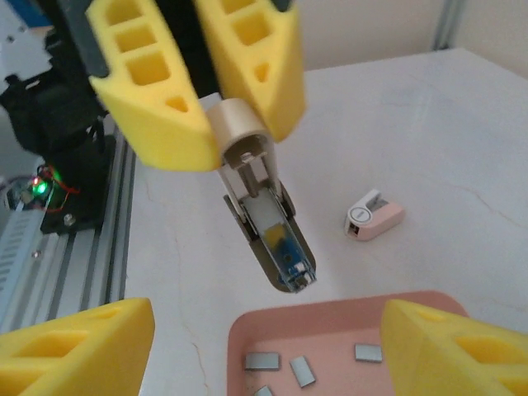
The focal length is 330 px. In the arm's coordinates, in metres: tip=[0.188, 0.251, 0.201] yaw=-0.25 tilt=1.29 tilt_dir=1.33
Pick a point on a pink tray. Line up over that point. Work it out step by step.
Pink tray: pixel (322, 332)
Going straight down, the gripper lands: below the image
Offset right in the image ≈ 0.039 m
Offset up in the image ≈ 0.077 m
Image right, in the arm's axes = (cos(yaw), sin(yaw)) = (cos(-0.25), sin(-0.25)) = (0.969, -0.247)
Image up, in the arm's axes = (-sin(yaw), cos(yaw)) = (0.247, 0.969)
Move = offset right × image right + offset up × image up = 0.039 × (0.969, -0.247) + 0.077 × (0.247, 0.969) = (0.057, 0.065) m
New position = tip + move = (0.188, 0.251) + (0.057, 0.065) = (0.245, 0.316) m
Length of the move = √(0.057² + 0.065²) = 0.086 m
Lined up to begin with (within 0.02 m)? 0.086 ≥ 0.02, so no
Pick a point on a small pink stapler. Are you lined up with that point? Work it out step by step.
Small pink stapler: pixel (373, 214)
Going straight down, the gripper lands: below the image
Offset right in the image ≈ 0.106 m
Offset up in the image ≈ 0.192 m
Image right, in the arm's axes = (cos(yaw), sin(yaw)) = (cos(-0.25), sin(-0.25)) = (0.969, -0.247)
Image up, in the arm's axes = (-sin(yaw), cos(yaw)) = (0.247, 0.969)
Move = offset right × image right + offset up × image up = 0.106 × (0.969, -0.247) + 0.192 × (0.247, 0.969) = (0.150, 0.160) m
New position = tip + move = (0.188, 0.251) + (0.150, 0.160) = (0.338, 0.411) m
Length of the move = √(0.150² + 0.160²) = 0.219 m
Lined up (within 0.02 m)? 0.219 ≥ 0.02, so no
